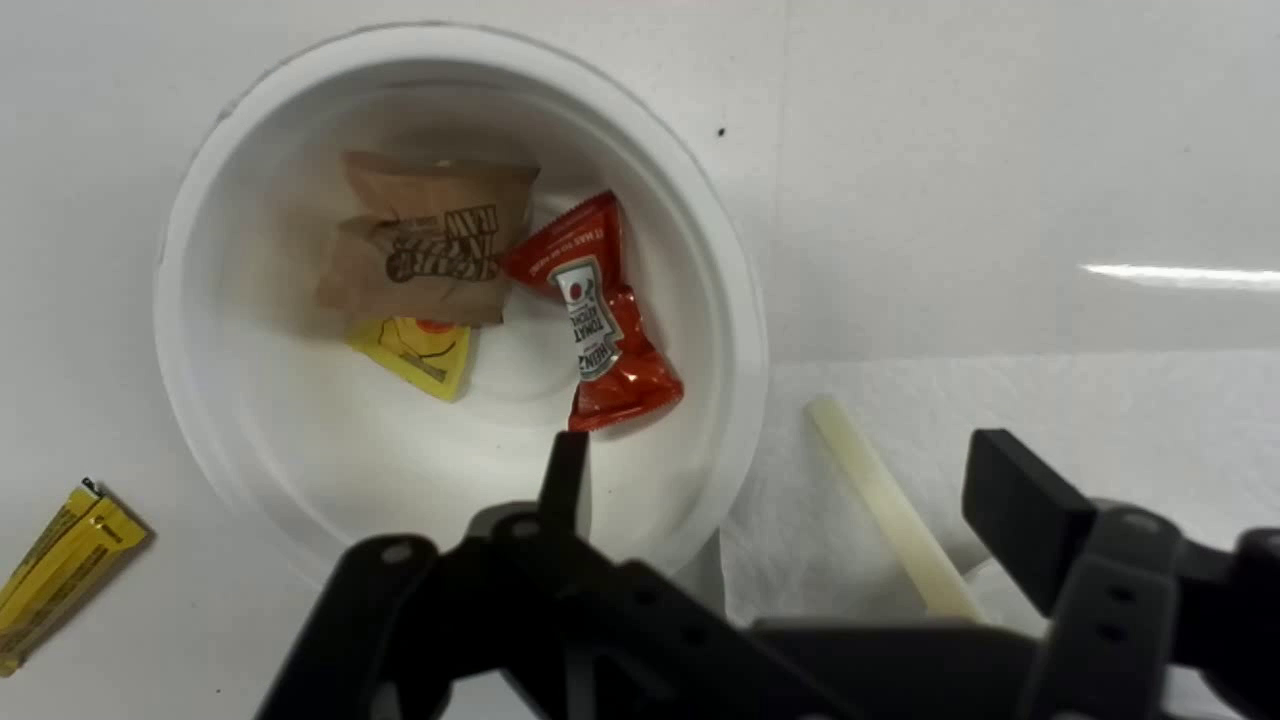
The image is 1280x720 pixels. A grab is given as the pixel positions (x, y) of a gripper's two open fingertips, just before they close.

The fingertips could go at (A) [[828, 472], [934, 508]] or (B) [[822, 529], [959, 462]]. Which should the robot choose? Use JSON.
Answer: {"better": "B", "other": "finger_hits_object"}

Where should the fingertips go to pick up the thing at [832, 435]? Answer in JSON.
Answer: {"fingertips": [[835, 518], [929, 460]]}

